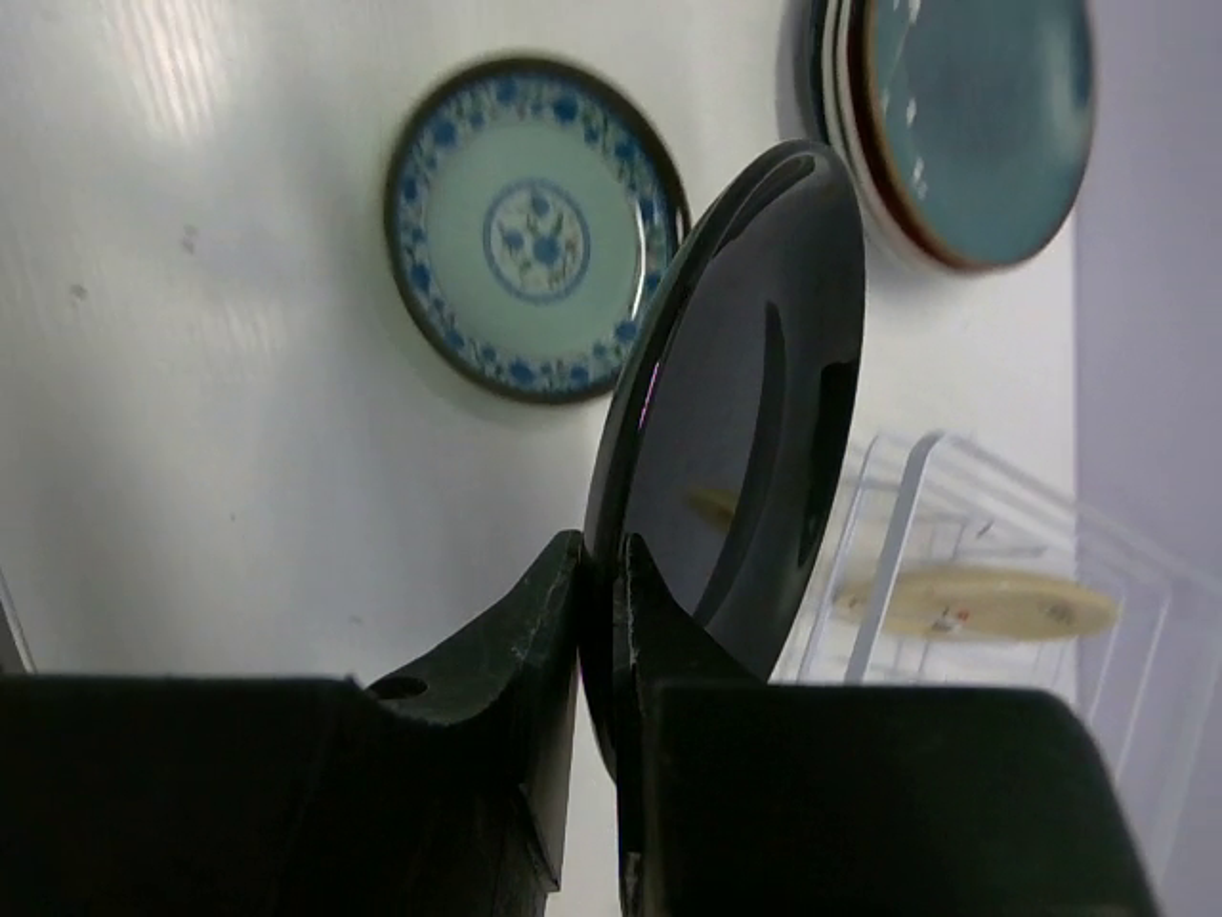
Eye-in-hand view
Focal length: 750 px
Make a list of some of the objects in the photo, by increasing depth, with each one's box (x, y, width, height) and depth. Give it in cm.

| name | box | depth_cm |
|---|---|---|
| blue floral plate | [386, 59, 303, 344] | 33.7 |
| beige plate | [821, 2, 126, 275] | 38.3 |
| beige plate | [834, 565, 285, 77] | 39.5 |
| white wire dish rack | [773, 434, 449, 449] | 62.6 |

